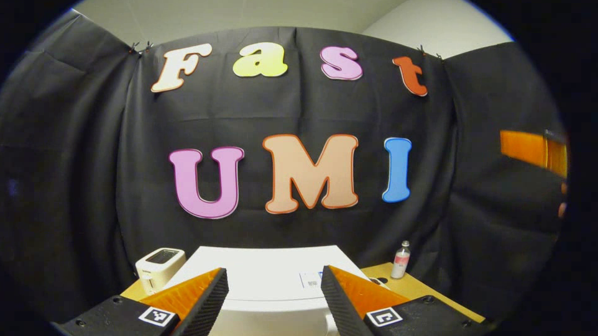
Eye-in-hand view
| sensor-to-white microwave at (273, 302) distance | 25.2cm |
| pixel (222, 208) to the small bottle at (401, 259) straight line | 72.3cm |
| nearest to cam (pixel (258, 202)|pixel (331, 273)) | pixel (331, 273) |
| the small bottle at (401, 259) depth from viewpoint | 62.1cm |
